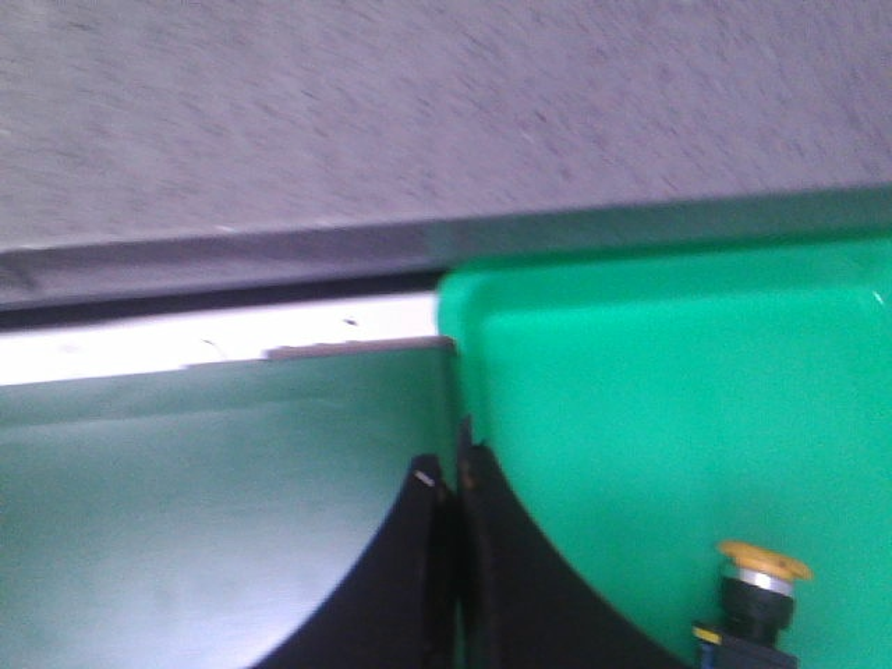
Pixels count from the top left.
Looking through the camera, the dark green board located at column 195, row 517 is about 10 inches away.
